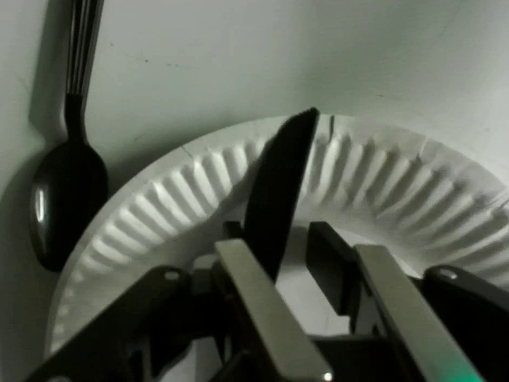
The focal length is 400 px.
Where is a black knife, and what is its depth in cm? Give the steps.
Location: (276, 196)
Opposite edges: (252, 184), (298, 196)
Size in the image = √((298 − 252)² + (196 − 184)²) = 48 px
Real size ≈ 1.8 cm
Distance = focal length × real size ÷ size in the image = 400 × 1.8 ÷ 48 = 15.0 cm
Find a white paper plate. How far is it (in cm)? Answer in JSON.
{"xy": [441, 196], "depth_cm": 14.6}
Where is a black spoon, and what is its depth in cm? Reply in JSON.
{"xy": [70, 201], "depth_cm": 17.8}
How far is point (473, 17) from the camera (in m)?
0.16
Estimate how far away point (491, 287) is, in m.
0.12
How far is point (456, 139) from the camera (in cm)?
16.2
